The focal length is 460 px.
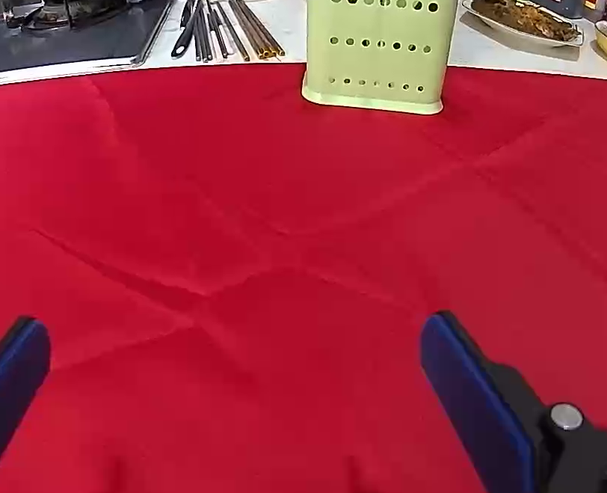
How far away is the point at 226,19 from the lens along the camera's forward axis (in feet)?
1.961

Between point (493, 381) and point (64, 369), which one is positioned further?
point (64, 369)

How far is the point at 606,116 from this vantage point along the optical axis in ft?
1.511

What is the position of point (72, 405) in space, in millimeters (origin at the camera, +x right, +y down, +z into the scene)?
(-119, 88, 213)

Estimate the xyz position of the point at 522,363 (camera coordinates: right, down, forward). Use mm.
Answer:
(132, 71, 248)

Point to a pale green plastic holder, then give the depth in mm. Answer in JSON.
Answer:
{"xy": [374, 47], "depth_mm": 387}

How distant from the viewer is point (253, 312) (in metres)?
0.266

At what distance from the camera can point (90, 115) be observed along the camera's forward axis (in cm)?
40.4

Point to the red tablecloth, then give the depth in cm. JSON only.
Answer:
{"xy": [235, 274], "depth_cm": 28.4}

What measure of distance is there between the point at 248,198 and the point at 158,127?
13.1cm

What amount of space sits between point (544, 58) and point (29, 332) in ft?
2.309

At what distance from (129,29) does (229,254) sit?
438 millimetres

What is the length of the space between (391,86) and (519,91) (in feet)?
0.608

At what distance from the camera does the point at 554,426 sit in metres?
0.073

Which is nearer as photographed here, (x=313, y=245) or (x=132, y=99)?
(x=313, y=245)

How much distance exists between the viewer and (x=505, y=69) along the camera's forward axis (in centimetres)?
53.2

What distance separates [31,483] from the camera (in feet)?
0.589

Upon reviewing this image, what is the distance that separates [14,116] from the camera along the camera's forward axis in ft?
1.320

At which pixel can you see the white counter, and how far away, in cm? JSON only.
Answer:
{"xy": [288, 19], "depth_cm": 61.1}

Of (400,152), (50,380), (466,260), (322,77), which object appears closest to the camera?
(50,380)
